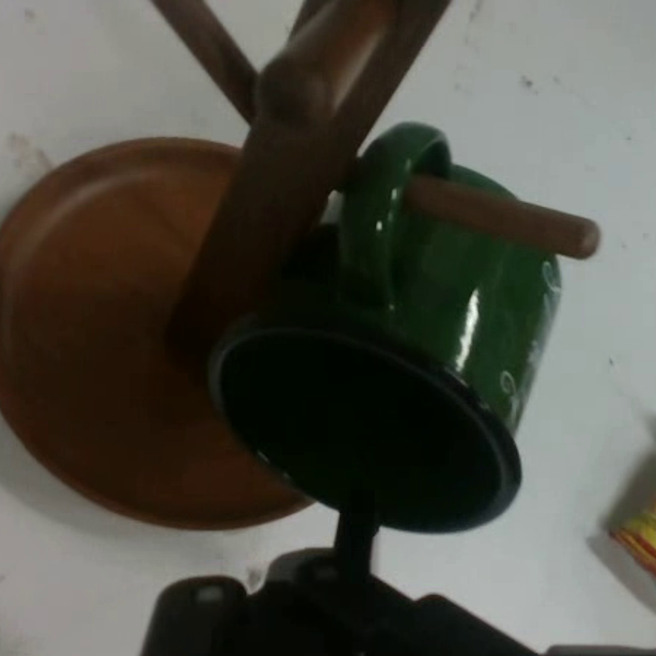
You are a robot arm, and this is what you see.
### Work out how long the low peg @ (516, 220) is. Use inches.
1.8

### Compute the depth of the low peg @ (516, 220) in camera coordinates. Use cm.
19.8

